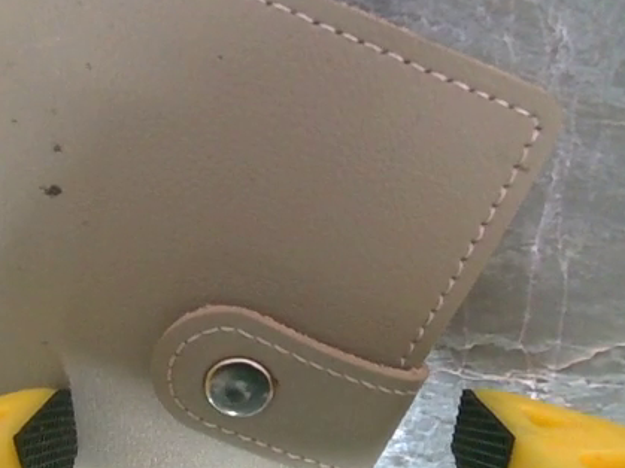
distance camera point (270, 388)
(in centimeters) Digits only. Answer: 8.5
How far is point (327, 203) away from point (185, 55) in centimeters? Digits only. Answer: 2.6
Depth estimate for point (48, 191), please. (in centimeters) Digits only. Answer: 7.6
